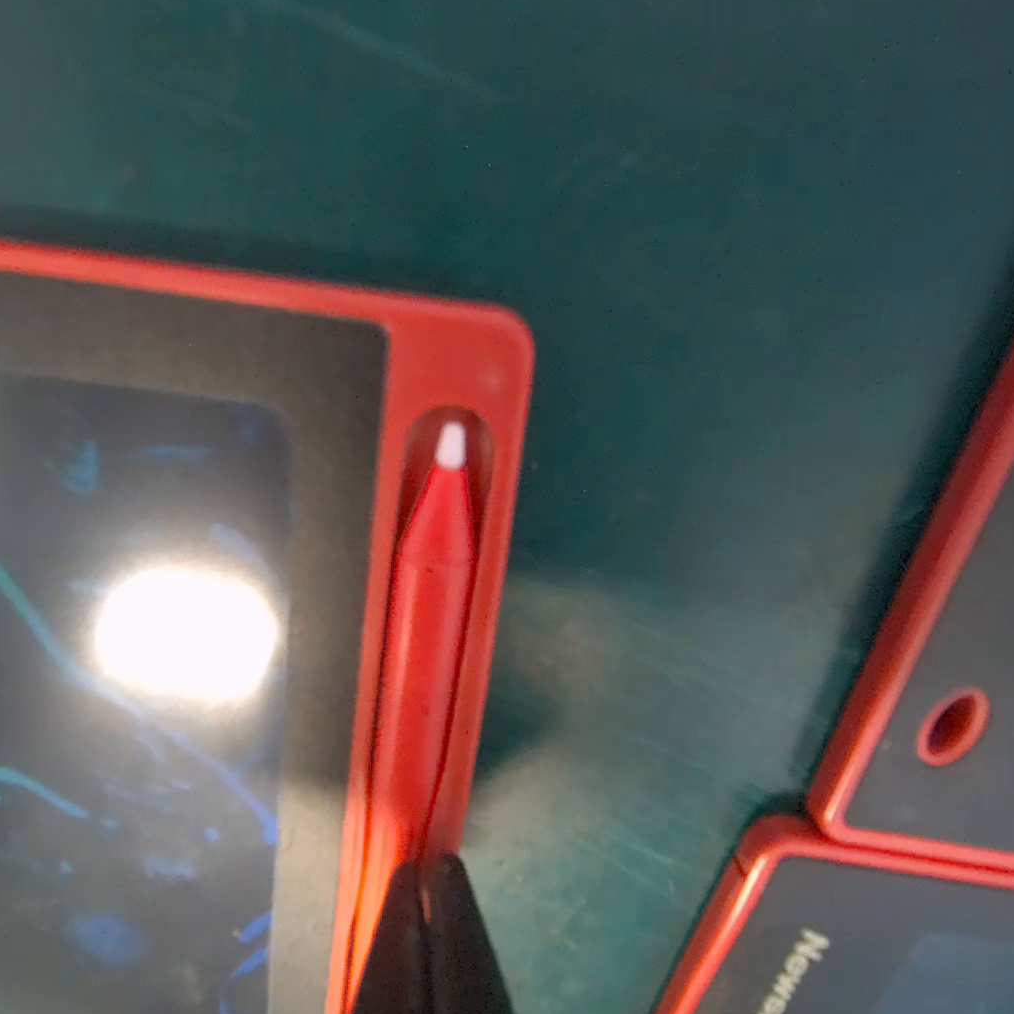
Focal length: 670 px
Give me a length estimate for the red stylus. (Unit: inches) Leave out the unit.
2.2

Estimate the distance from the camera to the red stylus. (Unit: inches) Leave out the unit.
3.0

